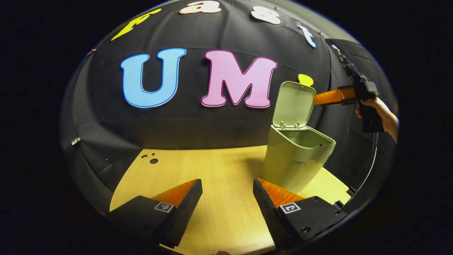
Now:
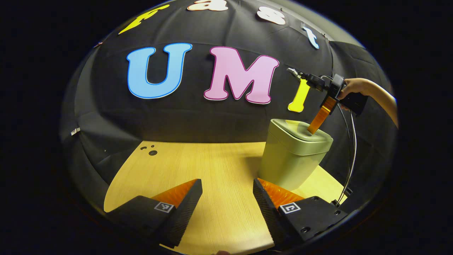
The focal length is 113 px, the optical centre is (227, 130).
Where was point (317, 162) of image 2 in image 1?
[321, 163]
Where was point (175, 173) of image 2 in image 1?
[177, 181]
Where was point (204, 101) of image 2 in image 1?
[202, 108]
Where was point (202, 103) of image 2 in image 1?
[200, 110]
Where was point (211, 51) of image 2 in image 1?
[206, 55]
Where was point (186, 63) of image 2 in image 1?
[181, 70]
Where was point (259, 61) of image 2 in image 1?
[257, 63]
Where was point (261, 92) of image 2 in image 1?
[260, 96]
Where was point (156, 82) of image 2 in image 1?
[152, 90]
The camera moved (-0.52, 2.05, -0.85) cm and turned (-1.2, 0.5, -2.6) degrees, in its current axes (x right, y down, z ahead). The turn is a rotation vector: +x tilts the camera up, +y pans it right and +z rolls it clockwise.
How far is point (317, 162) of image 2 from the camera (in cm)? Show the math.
Match in image 1: (321, 163)
Lens distortion: too large to triangulate
Estimated depth ≈ 29.5 cm
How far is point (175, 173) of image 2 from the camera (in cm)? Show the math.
Match in image 1: (177, 181)
Lens distortion: too large to triangulate
Estimated depth ≈ 42.7 cm
